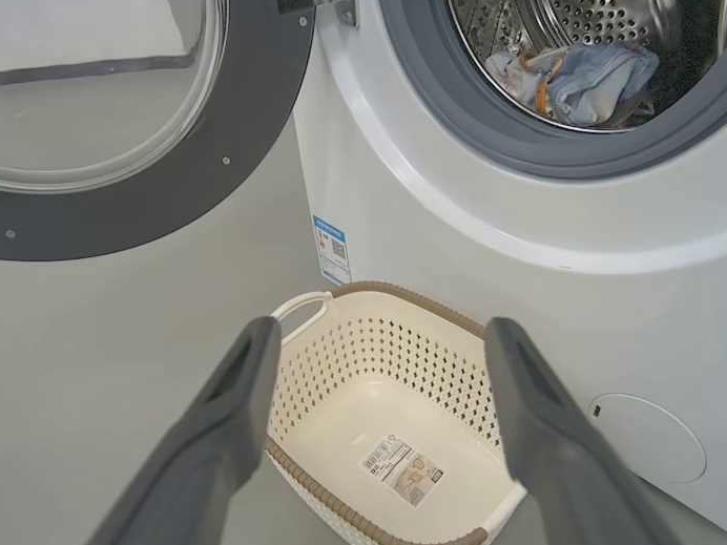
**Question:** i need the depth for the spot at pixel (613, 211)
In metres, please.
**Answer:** About 0.399m

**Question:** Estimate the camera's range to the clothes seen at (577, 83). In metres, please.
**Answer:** About 0.472m

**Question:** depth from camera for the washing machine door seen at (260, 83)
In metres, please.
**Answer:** About 0.471m

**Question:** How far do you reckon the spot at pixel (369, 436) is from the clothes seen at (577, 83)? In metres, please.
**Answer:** About 0.424m

